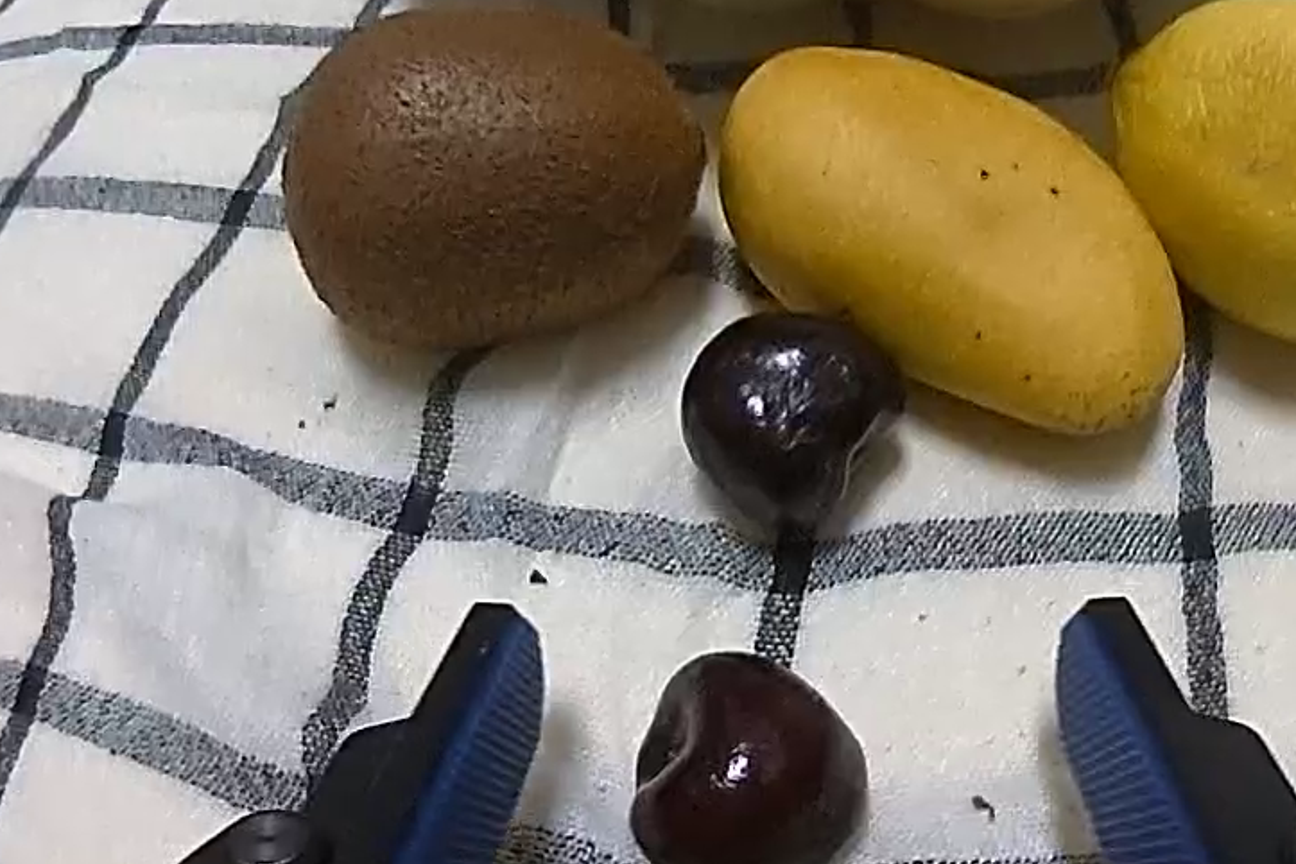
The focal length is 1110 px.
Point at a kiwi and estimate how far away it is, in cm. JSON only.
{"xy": [486, 178], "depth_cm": 14.3}
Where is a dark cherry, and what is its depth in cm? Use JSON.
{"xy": [755, 777], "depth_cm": 11.3}
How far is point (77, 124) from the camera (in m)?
0.207
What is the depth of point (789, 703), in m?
0.119
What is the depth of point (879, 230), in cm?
15.1
